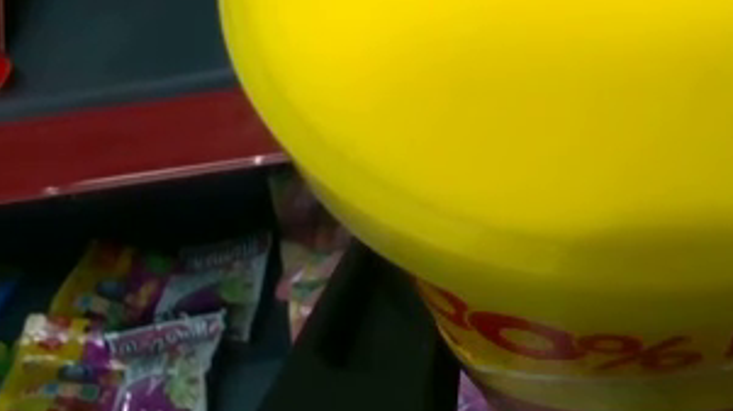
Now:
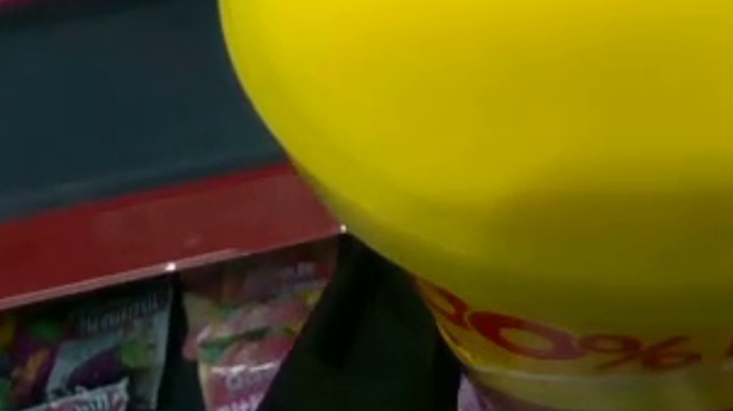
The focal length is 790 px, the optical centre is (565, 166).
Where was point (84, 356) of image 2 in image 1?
[188, 288]
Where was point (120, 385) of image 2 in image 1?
[218, 315]
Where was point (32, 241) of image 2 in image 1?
[154, 120]
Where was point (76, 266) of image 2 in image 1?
[189, 147]
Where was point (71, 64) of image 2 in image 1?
out of view
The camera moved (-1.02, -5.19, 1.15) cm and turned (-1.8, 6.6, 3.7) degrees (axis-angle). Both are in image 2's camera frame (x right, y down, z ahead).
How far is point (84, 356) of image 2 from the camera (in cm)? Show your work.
Same point in image 1: (188, 288)
Lens distortion: small
Without the rotation = (188, 288) rotated by (1.8, -6.6, -3.7) degrees = (80, 298)
Shift in y = 298 − 356 = -58 px
Pixels from centre = 298 − 166 = 132 px
Depth = (focal length × move down − pixels from centre × move ahead) / shift = (790 × (-5.19) − 132 × 1.15) / (-58) = (-4100.1 − 151.8) / (-58) = -4251.9 / (-58) = 73.3 cm
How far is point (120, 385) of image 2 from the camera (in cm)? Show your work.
Same point in image 1: (218, 315)
Lens distortion: small
Without the rotation = (218, 315) rotated by (1.8, -6.6, -3.7) degrees = (116, 324)
Shift in y = 324 − 385 = -61 px
Pixels from centre = 324 − 166 = 158 px
Depth = (focal length × move down − pixels from centre × move ahead) / shift = (790 × (-5.19) − 158 × 1.15) / (-61) = (-4100.1 − 181.7) / (-61) = -4281.8 / (-61) = 70.2 cm
